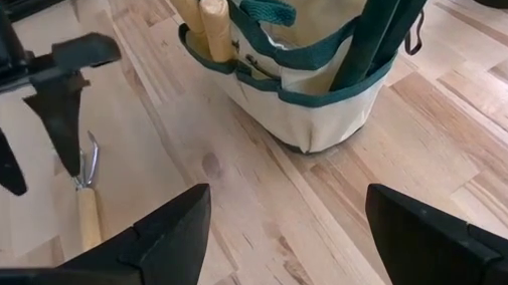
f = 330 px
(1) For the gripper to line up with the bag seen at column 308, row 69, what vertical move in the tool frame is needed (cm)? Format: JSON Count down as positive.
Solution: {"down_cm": -2.4}
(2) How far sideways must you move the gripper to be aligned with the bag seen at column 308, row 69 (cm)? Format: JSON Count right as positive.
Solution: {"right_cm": 1.8}
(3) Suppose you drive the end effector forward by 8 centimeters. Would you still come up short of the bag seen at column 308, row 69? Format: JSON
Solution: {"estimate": true}
